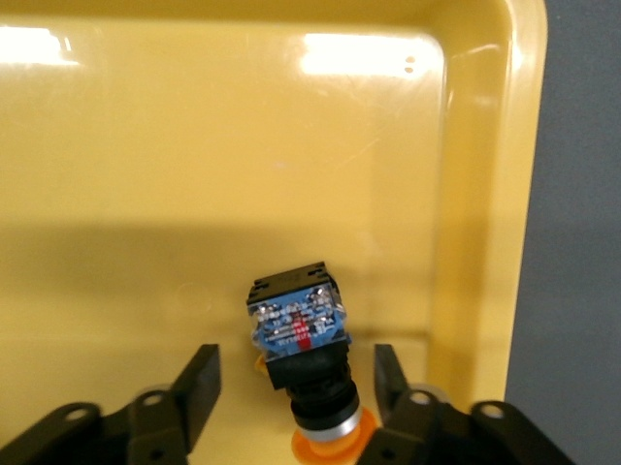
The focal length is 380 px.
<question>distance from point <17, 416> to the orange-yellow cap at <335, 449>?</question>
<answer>14.6 cm.</answer>
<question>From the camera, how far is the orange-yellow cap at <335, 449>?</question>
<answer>15.3 cm.</answer>
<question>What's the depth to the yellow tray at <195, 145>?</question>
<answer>15.2 cm.</answer>
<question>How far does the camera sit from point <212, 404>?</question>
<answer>14.8 cm.</answer>
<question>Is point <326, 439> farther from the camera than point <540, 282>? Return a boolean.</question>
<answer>False</answer>
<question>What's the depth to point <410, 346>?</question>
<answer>17.9 cm.</answer>
